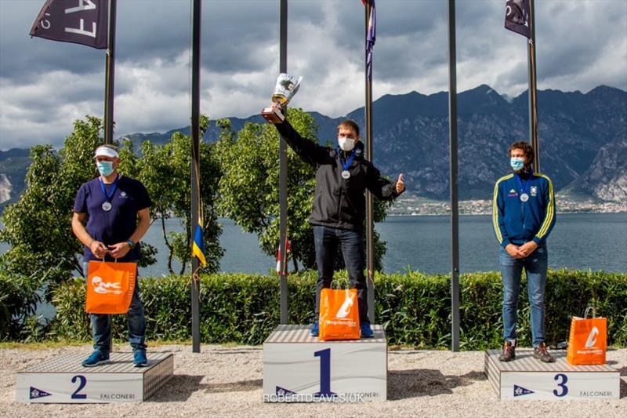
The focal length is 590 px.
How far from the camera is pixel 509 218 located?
4.97 m

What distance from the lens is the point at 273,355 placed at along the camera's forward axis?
4.57 metres

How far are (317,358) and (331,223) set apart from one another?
1083mm

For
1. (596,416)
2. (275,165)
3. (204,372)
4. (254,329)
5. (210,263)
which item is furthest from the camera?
(210,263)

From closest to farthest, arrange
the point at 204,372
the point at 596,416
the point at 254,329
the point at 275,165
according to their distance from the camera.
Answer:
the point at 596,416
the point at 204,372
the point at 254,329
the point at 275,165

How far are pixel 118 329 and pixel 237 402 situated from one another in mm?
3133

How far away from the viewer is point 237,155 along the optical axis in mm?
19797

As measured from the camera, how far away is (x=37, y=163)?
2022 cm

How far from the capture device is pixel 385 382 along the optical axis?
180 inches

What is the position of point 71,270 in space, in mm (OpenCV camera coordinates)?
(-8539, 2159, 20766)

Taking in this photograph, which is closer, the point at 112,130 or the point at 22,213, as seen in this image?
the point at 112,130

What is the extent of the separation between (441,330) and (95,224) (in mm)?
4013

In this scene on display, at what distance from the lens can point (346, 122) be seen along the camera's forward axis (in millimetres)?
4926

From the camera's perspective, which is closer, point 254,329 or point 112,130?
point 112,130

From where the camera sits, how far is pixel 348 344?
458 cm

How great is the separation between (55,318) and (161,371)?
11.1ft

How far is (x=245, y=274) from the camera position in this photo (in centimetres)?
739

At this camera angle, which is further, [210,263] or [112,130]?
[210,263]

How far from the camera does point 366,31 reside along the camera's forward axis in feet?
21.1

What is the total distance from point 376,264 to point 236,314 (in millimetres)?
10924

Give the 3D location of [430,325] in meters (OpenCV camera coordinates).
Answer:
(1.34, 1.33, 6.73)

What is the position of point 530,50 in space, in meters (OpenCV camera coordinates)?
(2.36, -1.72, 6.41)

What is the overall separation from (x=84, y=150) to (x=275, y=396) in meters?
17.8
